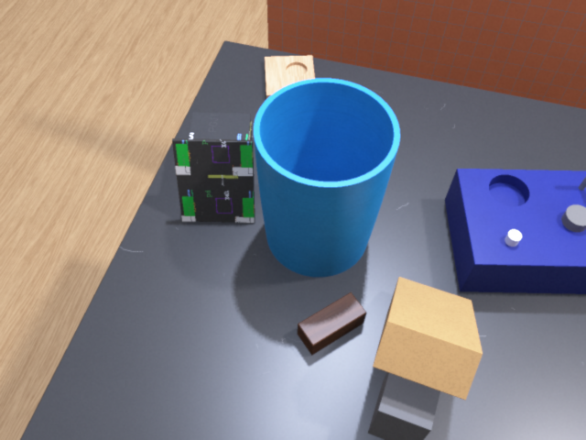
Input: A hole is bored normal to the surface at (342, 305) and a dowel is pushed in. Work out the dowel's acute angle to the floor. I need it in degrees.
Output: 90 degrees
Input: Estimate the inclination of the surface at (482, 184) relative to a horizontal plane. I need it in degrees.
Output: 0 degrees
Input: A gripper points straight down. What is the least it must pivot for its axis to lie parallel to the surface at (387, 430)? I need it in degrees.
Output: 0 degrees
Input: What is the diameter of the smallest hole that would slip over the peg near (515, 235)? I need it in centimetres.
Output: 1.2 centimetres
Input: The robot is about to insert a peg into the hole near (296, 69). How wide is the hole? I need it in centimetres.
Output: 2.8 centimetres
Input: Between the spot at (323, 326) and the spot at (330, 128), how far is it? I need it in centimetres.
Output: 19.2 centimetres
